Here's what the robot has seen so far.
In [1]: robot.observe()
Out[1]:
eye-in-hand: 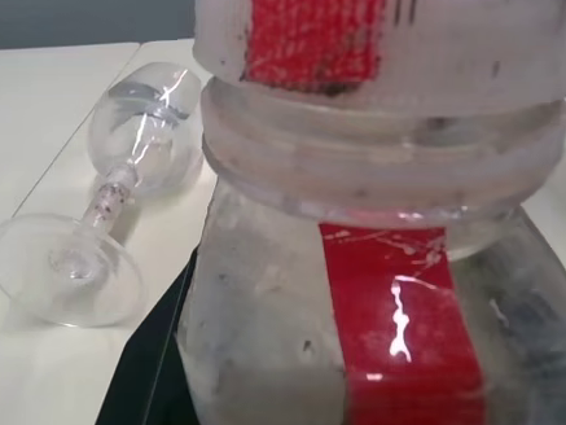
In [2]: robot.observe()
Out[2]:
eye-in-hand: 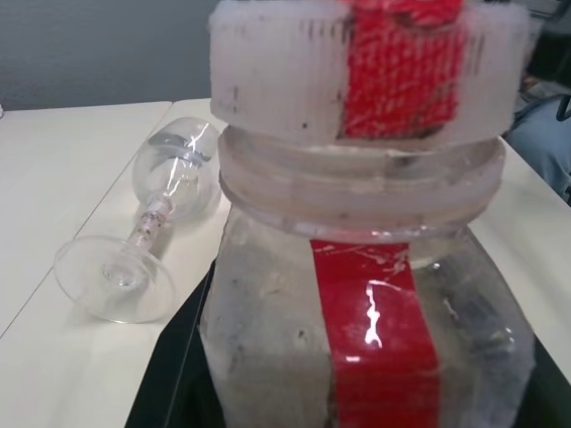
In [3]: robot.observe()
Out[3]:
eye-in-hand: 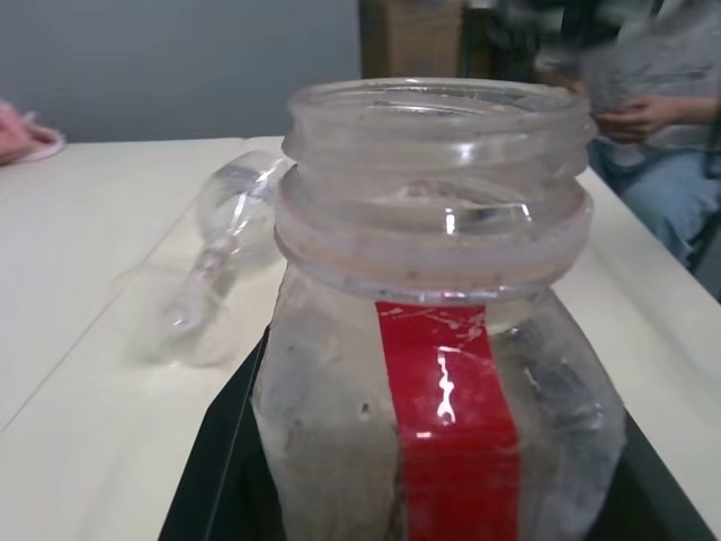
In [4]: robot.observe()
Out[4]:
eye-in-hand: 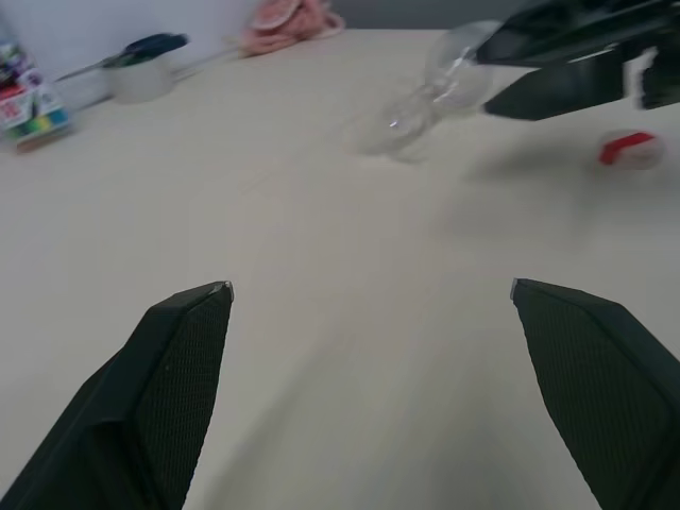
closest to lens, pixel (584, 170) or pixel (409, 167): pixel (584, 170)
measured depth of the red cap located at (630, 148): 10.6 in
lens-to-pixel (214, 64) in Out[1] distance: 2.5 in
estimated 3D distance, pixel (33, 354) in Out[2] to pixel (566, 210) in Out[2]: 15.1 in
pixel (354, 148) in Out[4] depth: 13.6 in
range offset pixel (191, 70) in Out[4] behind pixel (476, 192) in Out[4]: 16.3 in
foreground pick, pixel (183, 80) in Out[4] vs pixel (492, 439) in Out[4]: pixel (492, 439) in Out[4]
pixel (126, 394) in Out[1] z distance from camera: 2.5 in
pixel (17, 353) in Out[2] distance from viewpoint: 9.3 in
